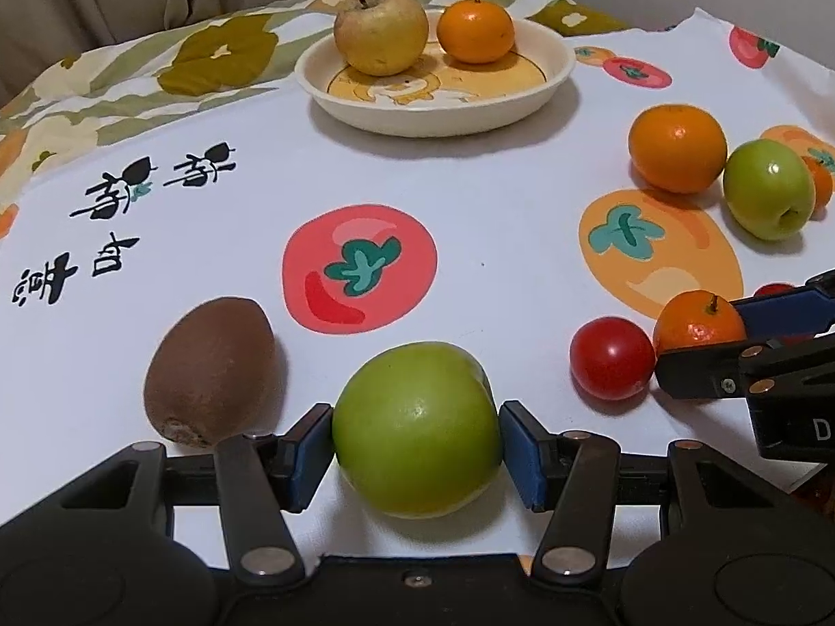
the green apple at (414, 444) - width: 4.5 centimetres.
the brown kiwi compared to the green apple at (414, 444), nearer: The green apple.
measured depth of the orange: 34.4 centimetres.
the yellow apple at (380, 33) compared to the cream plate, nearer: The cream plate.
